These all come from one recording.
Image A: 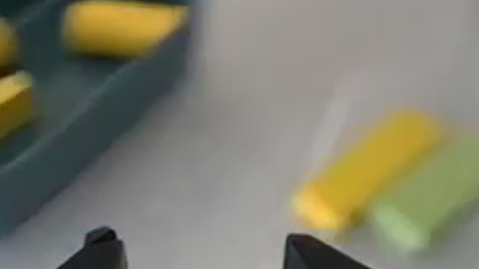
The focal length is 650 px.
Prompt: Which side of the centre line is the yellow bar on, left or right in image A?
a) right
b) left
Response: a)

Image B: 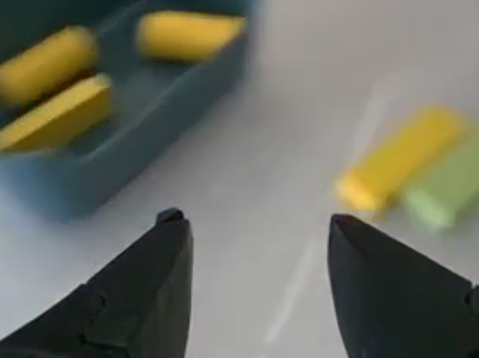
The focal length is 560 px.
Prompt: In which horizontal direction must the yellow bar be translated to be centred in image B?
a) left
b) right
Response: a)

